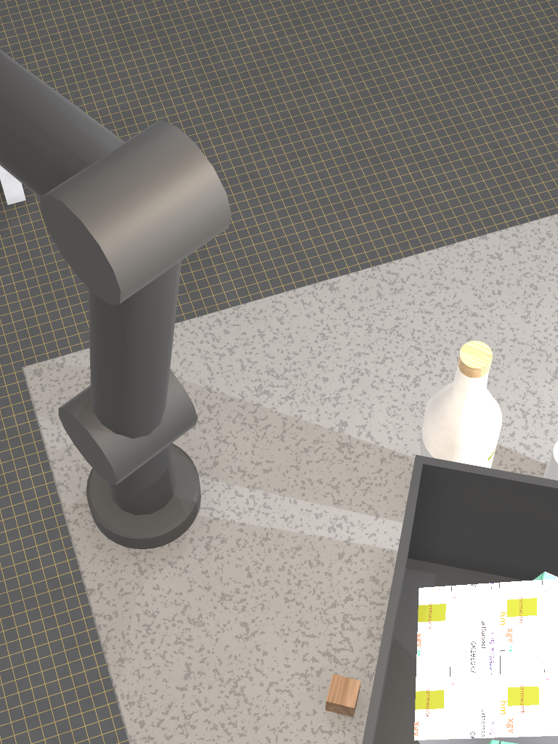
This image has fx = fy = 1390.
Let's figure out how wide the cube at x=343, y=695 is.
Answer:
0.03 metres
